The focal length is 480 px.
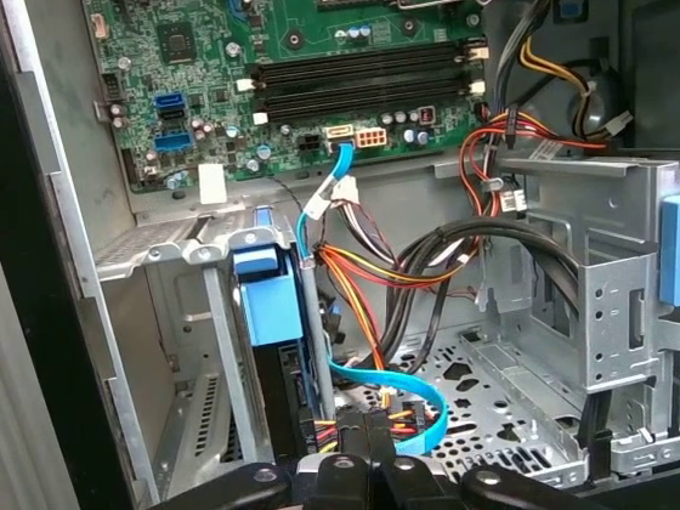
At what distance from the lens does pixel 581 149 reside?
0.325m

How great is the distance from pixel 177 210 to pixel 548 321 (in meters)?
0.257

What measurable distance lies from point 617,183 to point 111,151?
0.936 feet

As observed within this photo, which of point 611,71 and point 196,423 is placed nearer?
point 196,423

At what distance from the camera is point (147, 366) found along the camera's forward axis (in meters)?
0.285

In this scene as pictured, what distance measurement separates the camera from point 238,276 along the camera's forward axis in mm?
189

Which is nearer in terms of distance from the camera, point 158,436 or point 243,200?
point 158,436

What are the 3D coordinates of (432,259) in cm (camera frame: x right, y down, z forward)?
(6.4, 0.3, 33.5)

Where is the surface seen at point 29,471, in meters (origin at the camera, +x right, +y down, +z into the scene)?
(-0.236, 0.165, 0.355)

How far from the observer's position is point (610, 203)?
0.773 feet

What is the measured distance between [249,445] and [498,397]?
167 millimetres

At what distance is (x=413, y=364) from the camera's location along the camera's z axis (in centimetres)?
34.1

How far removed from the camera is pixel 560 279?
0.257 meters

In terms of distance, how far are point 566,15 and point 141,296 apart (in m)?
0.353

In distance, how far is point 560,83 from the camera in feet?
1.157

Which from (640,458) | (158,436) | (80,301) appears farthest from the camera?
(158,436)

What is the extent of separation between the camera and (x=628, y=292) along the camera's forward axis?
0.701 ft

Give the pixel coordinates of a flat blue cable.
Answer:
[381, 383]
